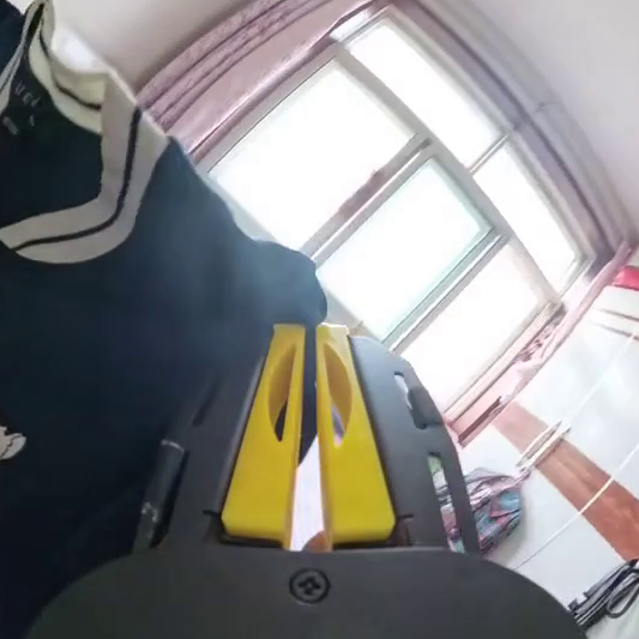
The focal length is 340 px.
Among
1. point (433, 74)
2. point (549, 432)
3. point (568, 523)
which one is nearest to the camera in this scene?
point (568, 523)

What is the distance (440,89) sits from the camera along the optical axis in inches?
104.63

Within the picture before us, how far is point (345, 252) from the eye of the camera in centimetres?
282.7

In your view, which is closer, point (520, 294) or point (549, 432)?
point (549, 432)

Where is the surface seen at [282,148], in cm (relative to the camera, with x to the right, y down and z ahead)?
(-30.1, -143.7, 261.6)

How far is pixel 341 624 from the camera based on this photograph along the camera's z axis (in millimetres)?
38

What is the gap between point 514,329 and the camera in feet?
10.459

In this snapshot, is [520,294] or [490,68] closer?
[490,68]

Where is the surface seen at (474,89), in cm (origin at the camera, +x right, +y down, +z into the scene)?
(148.8, -219.1, 261.1)

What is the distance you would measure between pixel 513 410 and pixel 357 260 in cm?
184.5

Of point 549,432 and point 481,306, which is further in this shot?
point 481,306

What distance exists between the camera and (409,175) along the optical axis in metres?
2.725

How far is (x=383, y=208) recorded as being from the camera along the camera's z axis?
2.791 meters

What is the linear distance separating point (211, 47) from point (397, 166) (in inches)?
69.36

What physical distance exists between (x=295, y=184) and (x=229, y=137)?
26.66 inches

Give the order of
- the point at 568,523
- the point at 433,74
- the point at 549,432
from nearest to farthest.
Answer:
1. the point at 568,523
2. the point at 549,432
3. the point at 433,74

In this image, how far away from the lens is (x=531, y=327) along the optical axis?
10.271 ft

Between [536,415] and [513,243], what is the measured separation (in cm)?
162.2

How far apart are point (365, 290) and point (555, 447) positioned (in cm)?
196.3

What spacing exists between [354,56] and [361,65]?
0.102 metres

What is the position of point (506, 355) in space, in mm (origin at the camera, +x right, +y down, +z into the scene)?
(1910, 353, 3135)

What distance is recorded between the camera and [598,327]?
2284 mm

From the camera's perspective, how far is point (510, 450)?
7.314 feet
